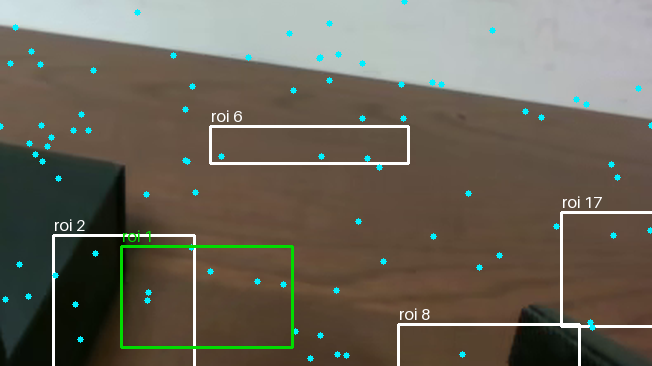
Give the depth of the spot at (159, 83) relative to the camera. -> 52 cm.
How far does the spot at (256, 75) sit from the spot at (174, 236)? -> 27 cm.
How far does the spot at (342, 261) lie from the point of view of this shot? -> 37 cm.
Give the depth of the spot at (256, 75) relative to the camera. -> 58 cm.
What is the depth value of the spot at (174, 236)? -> 35 cm.
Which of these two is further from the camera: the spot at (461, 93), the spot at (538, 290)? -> The spot at (461, 93).
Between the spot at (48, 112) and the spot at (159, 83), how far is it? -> 12 cm.
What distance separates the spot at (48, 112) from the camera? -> 44 cm.
